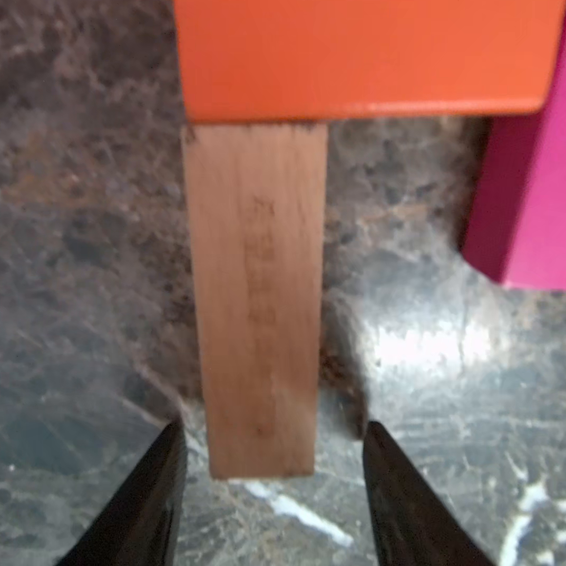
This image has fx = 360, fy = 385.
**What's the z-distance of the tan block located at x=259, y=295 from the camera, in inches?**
2.7 inches

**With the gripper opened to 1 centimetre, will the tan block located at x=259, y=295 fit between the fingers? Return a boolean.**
false

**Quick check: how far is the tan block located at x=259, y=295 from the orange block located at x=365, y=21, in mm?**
47 millimetres

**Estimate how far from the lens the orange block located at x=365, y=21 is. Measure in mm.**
54 millimetres

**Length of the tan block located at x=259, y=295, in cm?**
7.3 centimetres

